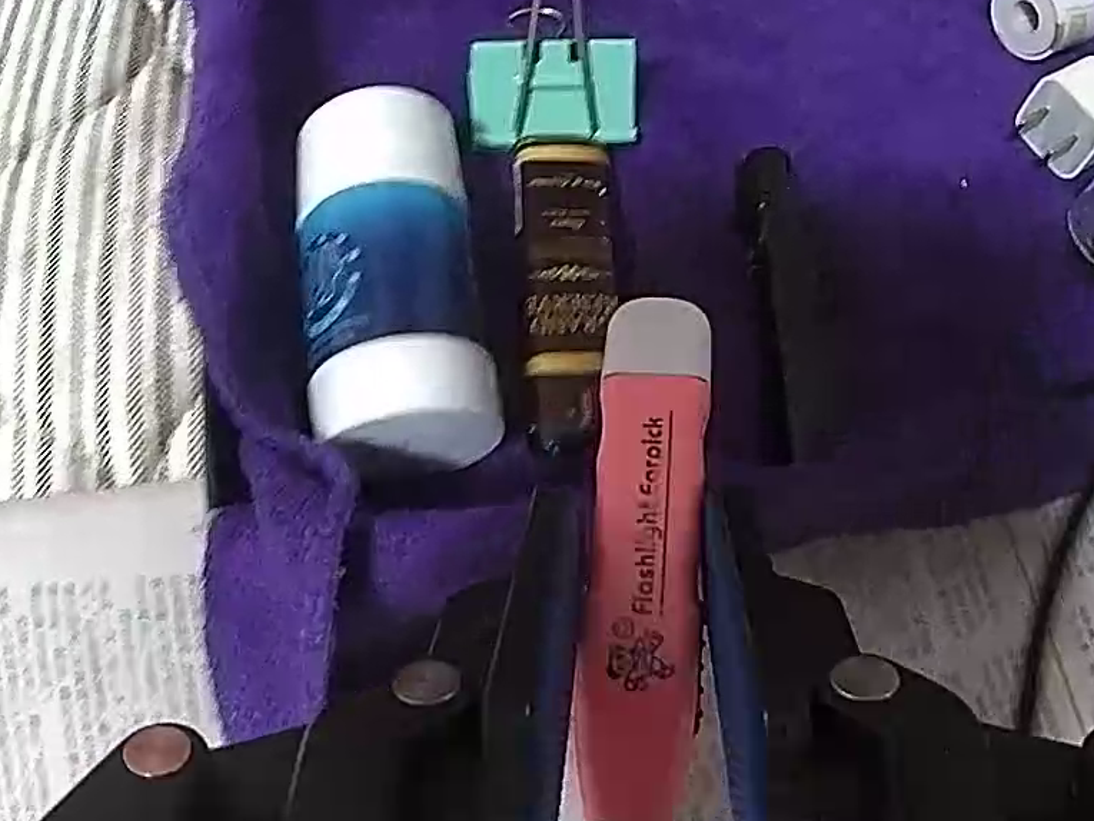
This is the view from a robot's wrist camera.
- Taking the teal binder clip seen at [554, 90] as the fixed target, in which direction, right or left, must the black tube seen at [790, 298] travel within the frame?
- Left
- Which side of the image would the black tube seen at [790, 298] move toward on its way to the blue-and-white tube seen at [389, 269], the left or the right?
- Left
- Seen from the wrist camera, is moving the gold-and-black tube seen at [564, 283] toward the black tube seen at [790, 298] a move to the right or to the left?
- Right
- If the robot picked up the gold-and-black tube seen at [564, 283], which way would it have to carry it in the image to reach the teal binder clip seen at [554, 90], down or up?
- Up
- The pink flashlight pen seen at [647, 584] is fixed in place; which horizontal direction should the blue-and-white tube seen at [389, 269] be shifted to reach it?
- Right
